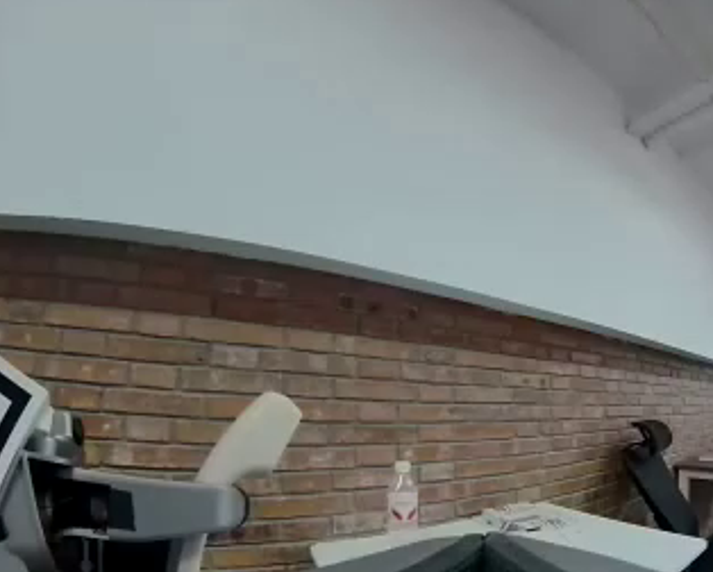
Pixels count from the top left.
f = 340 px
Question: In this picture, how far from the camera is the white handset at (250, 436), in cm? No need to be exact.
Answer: 22 centimeters from the camera.

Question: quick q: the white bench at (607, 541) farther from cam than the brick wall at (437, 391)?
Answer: no

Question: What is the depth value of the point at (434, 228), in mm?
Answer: About 944 millimeters.

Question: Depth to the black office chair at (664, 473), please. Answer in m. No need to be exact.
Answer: Roughly 0.93 meters.

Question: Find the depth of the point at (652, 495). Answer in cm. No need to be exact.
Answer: 77 centimeters.

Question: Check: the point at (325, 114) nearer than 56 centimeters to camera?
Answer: no

